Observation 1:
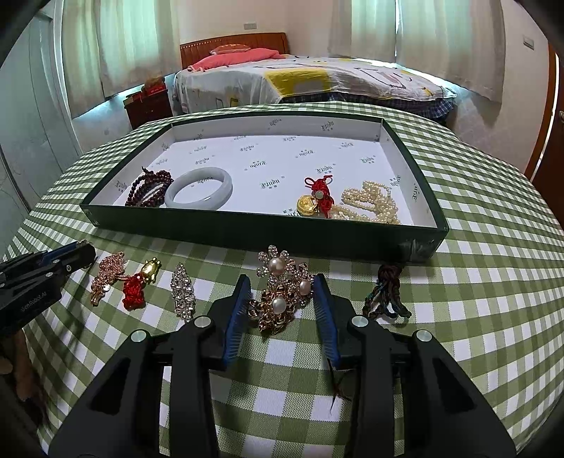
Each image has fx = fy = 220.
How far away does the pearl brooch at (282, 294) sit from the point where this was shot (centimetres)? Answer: Depth: 11.7 centimeters.
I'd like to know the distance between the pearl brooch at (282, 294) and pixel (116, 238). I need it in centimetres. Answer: ~17.4 centimeters
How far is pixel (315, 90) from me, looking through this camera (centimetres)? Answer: Roughly 56.9 centimeters.
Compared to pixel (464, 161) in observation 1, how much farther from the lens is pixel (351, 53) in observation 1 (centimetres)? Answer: Just about 118.1 centimeters.
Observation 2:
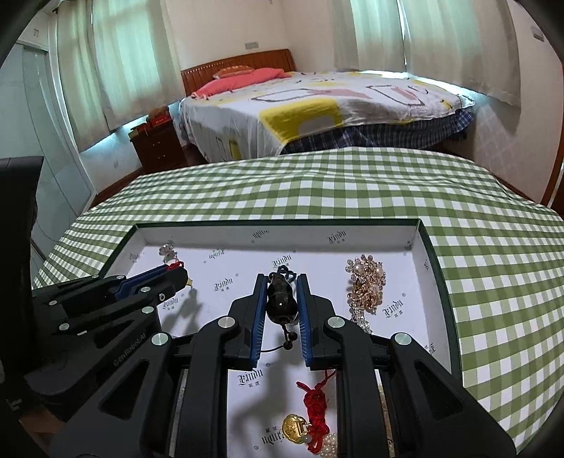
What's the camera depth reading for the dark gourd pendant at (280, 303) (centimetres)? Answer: Looks like 10.6 centimeters.
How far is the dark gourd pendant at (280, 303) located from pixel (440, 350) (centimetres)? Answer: ~11.7 centimeters
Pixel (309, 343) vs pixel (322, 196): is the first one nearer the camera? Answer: yes
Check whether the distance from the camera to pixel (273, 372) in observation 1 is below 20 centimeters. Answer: yes
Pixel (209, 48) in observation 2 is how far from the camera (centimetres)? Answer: About 173.7 centimeters.
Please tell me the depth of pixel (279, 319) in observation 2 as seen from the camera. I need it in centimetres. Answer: 10.6 centimeters from the camera.
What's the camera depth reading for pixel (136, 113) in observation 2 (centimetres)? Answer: 166.2 centimeters from the camera.
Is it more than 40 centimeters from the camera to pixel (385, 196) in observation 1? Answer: no
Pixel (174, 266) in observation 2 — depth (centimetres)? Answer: Maybe 16.6 centimeters.
